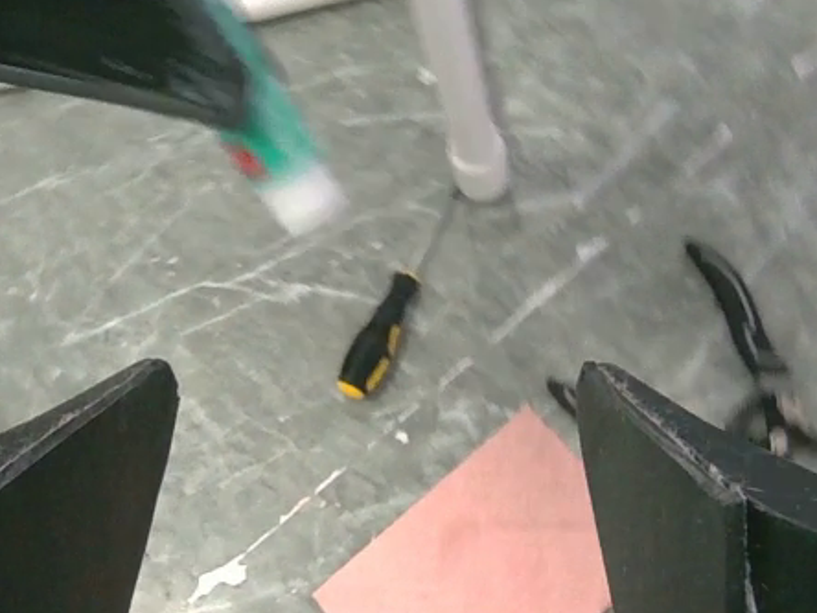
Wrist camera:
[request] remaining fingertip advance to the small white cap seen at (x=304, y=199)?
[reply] Roughly 6.4 cm.
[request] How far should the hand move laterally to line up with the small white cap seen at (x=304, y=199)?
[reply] My estimate is 2.1 cm left.
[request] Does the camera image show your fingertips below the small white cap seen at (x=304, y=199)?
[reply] Yes.
